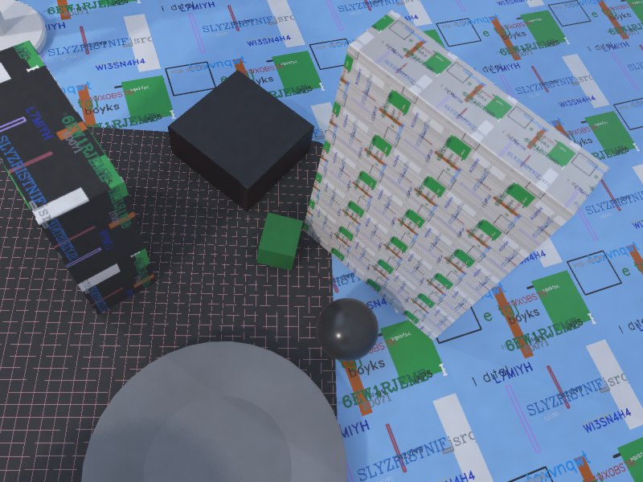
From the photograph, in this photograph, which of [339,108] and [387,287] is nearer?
[339,108]

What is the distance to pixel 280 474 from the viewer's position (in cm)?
56.7

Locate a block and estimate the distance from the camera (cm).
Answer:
(279, 241), 63.6 cm

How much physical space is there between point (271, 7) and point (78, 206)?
0.518 m

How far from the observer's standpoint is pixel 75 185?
0.441 metres

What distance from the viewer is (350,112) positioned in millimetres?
473

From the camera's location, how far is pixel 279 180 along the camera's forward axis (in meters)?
0.713

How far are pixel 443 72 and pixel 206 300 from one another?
356 mm

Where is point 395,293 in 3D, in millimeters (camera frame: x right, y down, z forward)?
(81, 57, 636)

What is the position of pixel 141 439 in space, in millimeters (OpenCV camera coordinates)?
(-173, 191, 560)

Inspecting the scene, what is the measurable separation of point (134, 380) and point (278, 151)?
0.290 m

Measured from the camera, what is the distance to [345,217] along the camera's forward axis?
23.55 inches

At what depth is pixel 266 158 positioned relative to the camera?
661 mm

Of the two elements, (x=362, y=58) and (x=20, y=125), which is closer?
(x=362, y=58)

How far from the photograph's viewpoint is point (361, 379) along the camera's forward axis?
2.044ft

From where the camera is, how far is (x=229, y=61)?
784 millimetres

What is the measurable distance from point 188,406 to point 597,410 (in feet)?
1.455

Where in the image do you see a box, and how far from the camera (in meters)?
(240, 139), 0.667 meters

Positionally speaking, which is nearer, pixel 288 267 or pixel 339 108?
pixel 339 108
